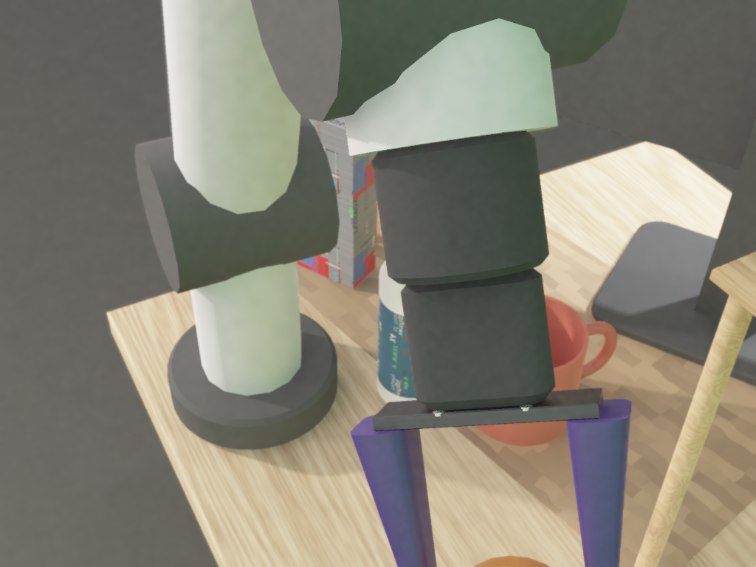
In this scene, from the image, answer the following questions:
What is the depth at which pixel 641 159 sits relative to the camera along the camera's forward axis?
1047mm

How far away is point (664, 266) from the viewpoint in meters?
0.89

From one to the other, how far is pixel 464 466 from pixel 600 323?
6.01 inches

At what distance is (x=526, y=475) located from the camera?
2.373 feet

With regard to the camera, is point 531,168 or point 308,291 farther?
point 308,291

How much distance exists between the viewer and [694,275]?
0.88 metres

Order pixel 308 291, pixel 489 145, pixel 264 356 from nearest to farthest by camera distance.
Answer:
pixel 489 145 → pixel 264 356 → pixel 308 291

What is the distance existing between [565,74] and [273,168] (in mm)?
331

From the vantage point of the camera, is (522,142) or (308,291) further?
(308,291)

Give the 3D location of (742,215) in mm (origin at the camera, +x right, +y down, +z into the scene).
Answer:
(294, -54, 770)

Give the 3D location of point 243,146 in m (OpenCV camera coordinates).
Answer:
(-0.079, -0.080, 0.559)

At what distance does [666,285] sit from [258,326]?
39.7cm

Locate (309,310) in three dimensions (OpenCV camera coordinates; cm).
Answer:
(-6.1, 2.4, 85.8)

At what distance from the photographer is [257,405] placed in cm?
72.7

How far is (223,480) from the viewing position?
0.72 metres

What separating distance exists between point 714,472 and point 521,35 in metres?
0.50

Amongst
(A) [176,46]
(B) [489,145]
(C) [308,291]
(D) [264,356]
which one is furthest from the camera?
(C) [308,291]

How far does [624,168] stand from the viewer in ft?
3.39

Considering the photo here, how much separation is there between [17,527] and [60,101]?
4.326 ft

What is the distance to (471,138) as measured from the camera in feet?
1.10

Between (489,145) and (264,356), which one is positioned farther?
(264,356)

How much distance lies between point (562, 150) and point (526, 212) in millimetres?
2067

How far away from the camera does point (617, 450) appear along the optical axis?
13.73 inches
